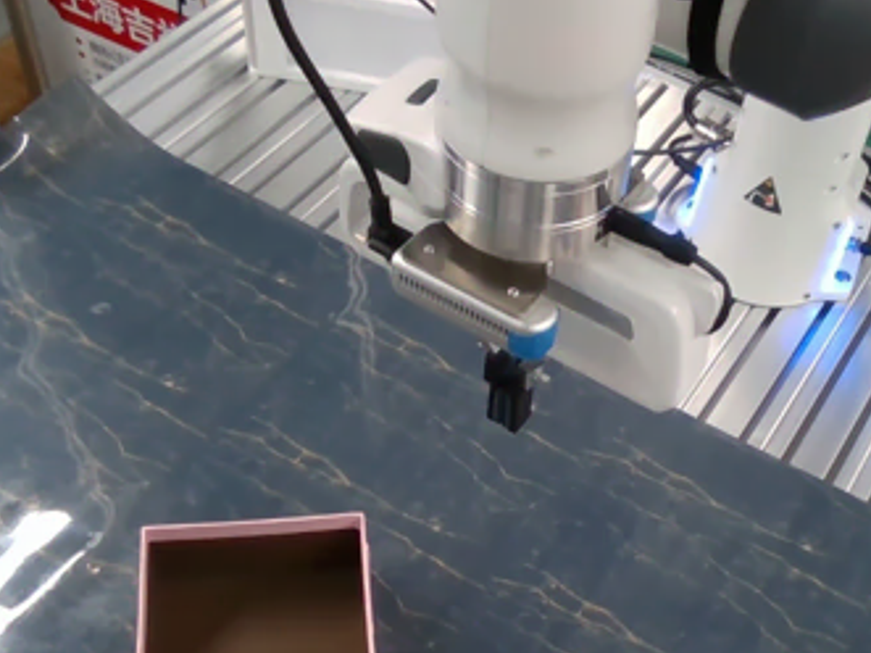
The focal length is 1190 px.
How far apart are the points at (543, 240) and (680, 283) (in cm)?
6.5
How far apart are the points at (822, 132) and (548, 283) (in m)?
0.507
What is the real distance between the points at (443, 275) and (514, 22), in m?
0.183
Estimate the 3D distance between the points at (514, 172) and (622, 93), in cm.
5.4
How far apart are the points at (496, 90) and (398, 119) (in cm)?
8.1
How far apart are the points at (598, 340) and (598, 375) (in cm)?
2.3
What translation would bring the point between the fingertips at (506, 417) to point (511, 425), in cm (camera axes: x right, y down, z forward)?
0.4, 0.5, -1.3
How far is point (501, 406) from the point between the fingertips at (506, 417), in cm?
2.1
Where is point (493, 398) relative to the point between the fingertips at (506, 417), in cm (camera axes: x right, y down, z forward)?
-0.6, -1.0, -2.1
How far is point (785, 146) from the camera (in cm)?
100.1
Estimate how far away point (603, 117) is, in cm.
47.7
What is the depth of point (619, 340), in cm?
56.0
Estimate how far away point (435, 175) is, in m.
0.515
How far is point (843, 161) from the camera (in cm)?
101.6
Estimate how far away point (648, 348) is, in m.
0.551
